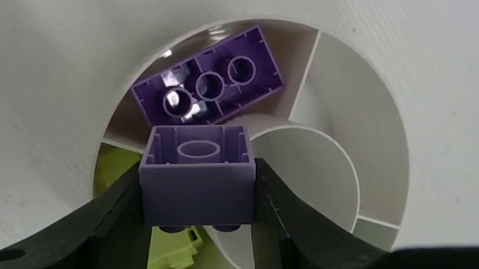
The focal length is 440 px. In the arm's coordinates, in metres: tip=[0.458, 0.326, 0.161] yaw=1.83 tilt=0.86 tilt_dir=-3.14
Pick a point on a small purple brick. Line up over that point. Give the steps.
Small purple brick: pixel (195, 174)
Spot straight below the gripper: (202, 169)
Error right in the picture ≈ -0.008 m
Error up in the picture ≈ 0.003 m
Picture right, in the arm's axes = (cos(yaw), sin(yaw)) = (cos(1.83), sin(1.83)) = (-0.256, 0.967)
Picture up, in the arm's axes = (-sin(yaw), cos(yaw)) = (-0.967, -0.256)
Move = error right × picture right + error up × picture up = -0.008 × (-0.256, 0.967) + 0.003 × (-0.967, -0.256) = (-0.001, -0.009) m
New position = tip + move = (0.458, 0.326) + (-0.001, -0.009) = (0.457, 0.317) m
Length of the move = √((-0.001)² + (-0.009)²) = 0.009 m
Lined up before moving (within 0.02 m)? 0.009 < 0.02, so yes
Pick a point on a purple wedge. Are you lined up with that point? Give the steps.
Purple wedge: pixel (213, 78)
Spot straight below the gripper: (202, 169)
Error right in the picture ≈ 0.017 m
Error up in the picture ≈ 0.032 m
Picture right, in the arm's axes = (cos(yaw), sin(yaw)) = (cos(1.83), sin(1.83)) = (-0.256, 0.967)
Picture up, in the arm's axes = (-sin(yaw), cos(yaw)) = (-0.967, -0.256)
Move = error right × picture right + error up × picture up = 0.017 × (-0.256, 0.967) + 0.032 × (-0.967, -0.256) = (-0.035, 0.008) m
New position = tip + move = (0.458, 0.326) + (-0.035, 0.008) = (0.423, 0.334) m
Length of the move = √((-0.035)² + 0.008²) = 0.036 m
Lined up (within 0.02 m)? 0.036 ≥ 0.02, so no
